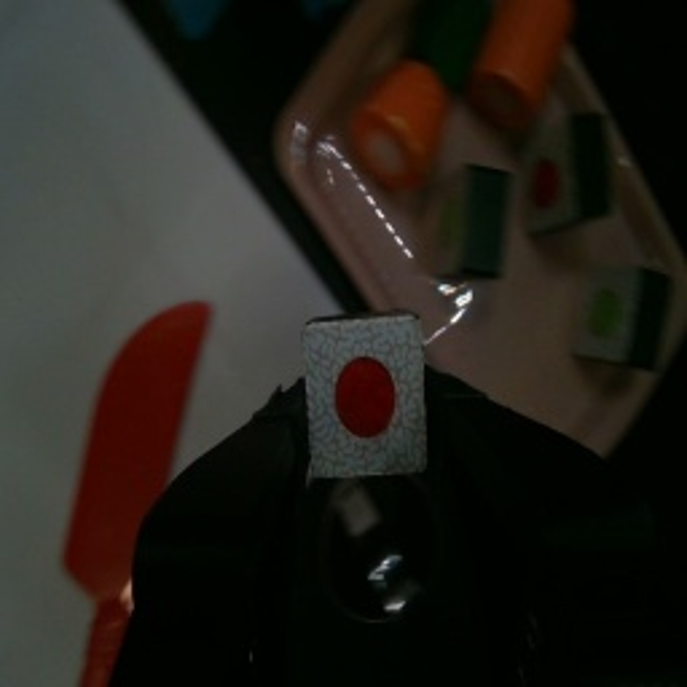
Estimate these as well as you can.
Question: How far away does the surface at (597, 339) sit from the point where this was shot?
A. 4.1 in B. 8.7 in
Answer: B

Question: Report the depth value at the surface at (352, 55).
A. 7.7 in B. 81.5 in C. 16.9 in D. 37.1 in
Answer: A

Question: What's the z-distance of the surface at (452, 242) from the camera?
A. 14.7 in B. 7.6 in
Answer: B

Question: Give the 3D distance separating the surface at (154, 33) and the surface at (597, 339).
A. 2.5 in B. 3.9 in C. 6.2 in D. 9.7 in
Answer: D

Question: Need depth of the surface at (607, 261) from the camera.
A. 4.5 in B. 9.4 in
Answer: B

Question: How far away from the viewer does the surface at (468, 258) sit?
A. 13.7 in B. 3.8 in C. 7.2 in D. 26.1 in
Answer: C

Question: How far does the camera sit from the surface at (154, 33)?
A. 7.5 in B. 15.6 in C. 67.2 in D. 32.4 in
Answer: A

